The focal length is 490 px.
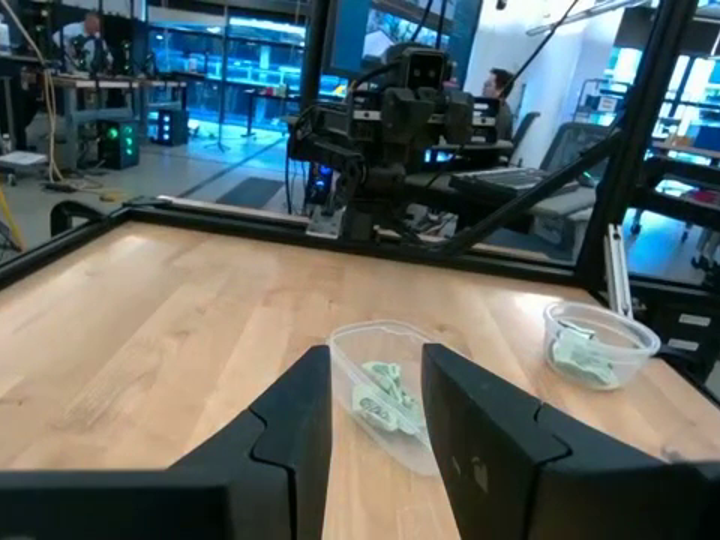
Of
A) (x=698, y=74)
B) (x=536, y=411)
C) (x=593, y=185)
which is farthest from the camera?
(x=698, y=74)

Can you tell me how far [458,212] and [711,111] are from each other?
14.545 ft

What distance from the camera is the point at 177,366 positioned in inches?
15.81

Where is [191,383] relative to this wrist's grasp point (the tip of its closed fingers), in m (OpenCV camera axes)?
(-0.139, 0.071, 0.273)

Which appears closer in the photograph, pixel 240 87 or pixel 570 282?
pixel 570 282

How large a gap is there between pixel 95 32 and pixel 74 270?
14.100 feet

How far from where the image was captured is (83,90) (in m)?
3.851

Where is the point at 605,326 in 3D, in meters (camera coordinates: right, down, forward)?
(0.256, 0.059, 0.524)

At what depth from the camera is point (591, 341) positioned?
1.509ft

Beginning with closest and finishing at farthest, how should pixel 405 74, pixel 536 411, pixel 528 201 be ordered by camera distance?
pixel 536 411 → pixel 405 74 → pixel 528 201

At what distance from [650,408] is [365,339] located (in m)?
0.272

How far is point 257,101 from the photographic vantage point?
4.675 m

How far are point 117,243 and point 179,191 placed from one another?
3.246 meters

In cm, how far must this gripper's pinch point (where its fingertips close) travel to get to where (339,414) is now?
28.4

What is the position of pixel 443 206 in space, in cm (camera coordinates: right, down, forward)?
(18.0, -13.9, 107.8)

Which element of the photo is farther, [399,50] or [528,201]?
[528,201]

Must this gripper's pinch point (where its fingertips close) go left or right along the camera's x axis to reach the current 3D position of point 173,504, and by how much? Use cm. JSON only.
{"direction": "left", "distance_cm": 1.6}

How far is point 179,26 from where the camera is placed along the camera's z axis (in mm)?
4411

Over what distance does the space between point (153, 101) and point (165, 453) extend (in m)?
4.903

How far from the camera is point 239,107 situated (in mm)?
4662

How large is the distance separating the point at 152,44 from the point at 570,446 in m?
5.242

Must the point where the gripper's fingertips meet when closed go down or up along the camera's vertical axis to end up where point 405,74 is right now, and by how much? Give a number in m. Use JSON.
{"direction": "up", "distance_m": 0.260}

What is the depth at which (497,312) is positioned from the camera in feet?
2.055

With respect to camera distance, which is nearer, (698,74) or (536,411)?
(536,411)

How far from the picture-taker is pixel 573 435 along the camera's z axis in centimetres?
6.6

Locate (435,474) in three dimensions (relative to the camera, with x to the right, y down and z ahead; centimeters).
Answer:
(5.1, 14.0, 33.3)

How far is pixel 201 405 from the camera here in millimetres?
359
